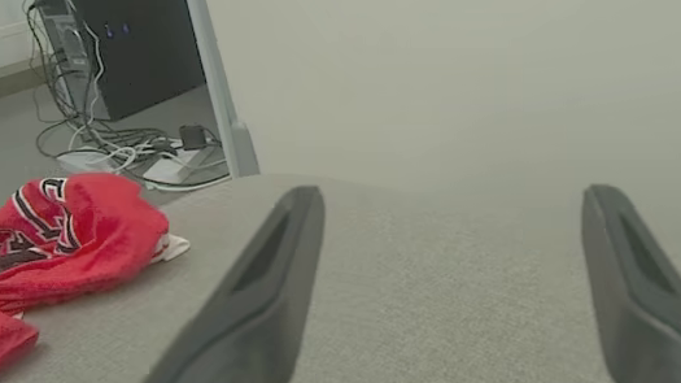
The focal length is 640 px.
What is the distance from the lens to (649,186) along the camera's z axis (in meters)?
0.680

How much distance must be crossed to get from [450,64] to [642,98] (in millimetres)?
252

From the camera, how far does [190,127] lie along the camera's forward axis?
71.64 inches

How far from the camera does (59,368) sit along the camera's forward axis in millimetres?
389

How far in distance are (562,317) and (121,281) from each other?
29.1 centimetres

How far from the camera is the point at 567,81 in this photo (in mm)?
698

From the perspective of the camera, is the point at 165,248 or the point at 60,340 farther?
the point at 165,248

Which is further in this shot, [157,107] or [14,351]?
[157,107]

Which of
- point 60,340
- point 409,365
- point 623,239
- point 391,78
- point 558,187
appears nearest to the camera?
point 623,239

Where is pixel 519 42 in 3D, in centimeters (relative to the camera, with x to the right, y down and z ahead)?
(20.8, -17.5, 72.2)

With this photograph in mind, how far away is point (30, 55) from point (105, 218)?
2.768 metres

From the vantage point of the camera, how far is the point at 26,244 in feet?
1.632

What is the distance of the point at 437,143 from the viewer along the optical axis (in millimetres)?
883

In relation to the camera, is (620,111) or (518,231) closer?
(518,231)

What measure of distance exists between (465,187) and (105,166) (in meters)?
1.152

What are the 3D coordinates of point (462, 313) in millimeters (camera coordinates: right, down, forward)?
(66, 66, 348)

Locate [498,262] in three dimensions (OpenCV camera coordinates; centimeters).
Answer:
(9.8, 4.5, 39.4)

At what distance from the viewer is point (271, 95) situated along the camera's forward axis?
1103mm

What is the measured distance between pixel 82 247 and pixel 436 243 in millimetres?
245

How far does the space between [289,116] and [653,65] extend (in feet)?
2.041

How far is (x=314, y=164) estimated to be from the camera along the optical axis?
110.1cm

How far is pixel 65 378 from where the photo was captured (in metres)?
0.377

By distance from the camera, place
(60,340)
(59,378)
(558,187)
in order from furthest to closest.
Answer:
(558,187) → (60,340) → (59,378)
